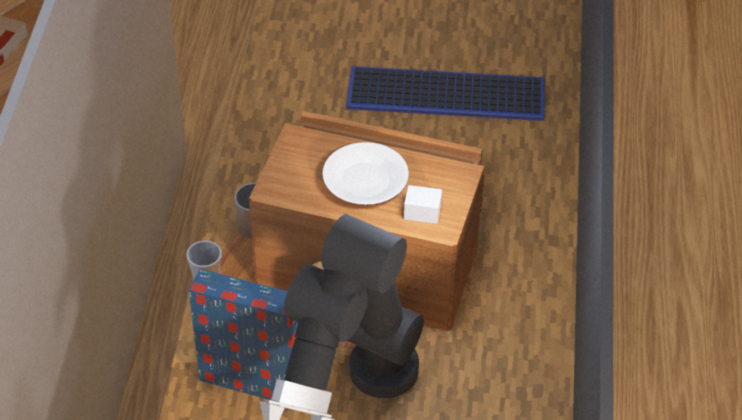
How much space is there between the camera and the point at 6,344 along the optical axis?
9.154ft

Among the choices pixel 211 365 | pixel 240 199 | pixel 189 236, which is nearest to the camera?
pixel 211 365

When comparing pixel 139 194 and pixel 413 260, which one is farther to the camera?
pixel 139 194

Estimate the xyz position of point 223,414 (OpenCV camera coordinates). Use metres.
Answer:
(-0.273, 0.378, 2.901)

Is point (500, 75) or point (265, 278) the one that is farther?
point (500, 75)

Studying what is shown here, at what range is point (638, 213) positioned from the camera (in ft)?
13.791

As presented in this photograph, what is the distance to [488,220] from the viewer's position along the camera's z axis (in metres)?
3.234

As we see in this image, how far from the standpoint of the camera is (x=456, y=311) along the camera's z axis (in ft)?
10.038

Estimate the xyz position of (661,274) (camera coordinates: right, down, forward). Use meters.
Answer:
(0.751, 0.166, 4.061)

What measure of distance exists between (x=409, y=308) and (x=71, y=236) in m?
0.713

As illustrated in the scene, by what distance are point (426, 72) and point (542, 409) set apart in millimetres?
925

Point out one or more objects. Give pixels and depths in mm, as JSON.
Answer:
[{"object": "keyboard", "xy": [446, 93], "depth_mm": 3471}, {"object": "plate", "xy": [365, 173], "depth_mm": 2969}]

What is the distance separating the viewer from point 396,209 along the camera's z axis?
291.3 cm

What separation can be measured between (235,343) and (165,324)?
3.757 ft

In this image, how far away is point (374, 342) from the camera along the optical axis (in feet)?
9.299

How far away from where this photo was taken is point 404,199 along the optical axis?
2929 mm

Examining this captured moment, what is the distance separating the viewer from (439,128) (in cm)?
341.6

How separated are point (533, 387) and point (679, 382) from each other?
0.990 meters
